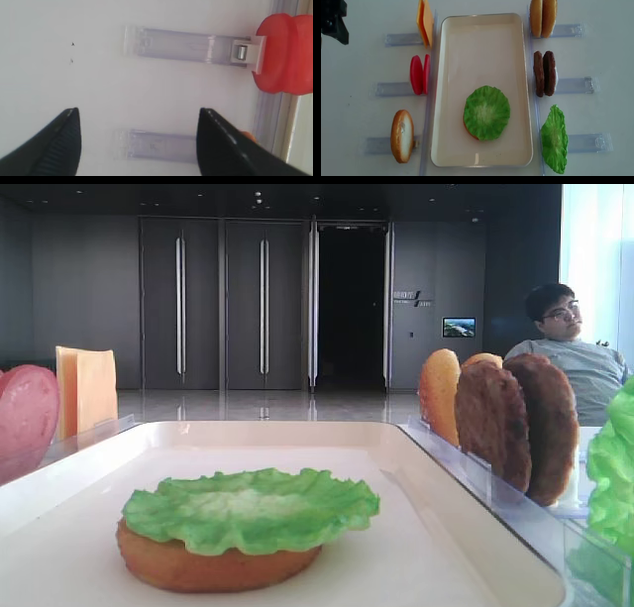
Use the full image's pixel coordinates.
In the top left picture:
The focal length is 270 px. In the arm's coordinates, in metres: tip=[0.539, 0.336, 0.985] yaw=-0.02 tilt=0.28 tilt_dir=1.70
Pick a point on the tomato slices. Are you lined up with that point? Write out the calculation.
Tomato slices: pixel (286, 54)
Going straight down, the gripper lands at: (143, 64)
Gap right in the image ≈ 0.127 m
Gap up in the image ≈ 0.019 m
Image right, in the arm's axes = (cos(yaw), sin(yaw)) = (cos(-0.02), sin(-0.02)) = (1.000, -0.020)
Image up, in the arm's axes = (-sin(yaw), cos(yaw)) = (0.020, 1.000)
Move = gap right × image right + gap up × image up = 0.127 × (1.000, -0.020) + 0.019 × (0.020, 1.000) = (0.127, 0.016) m
Target = tip + move = (0.539, 0.336) + (0.127, 0.016) = (0.666, 0.352) m
Length of the move = √(0.127² + 0.016²) = 0.128 m
Lined up (within 0.02 m)? 0.128 ≥ 0.02, so no
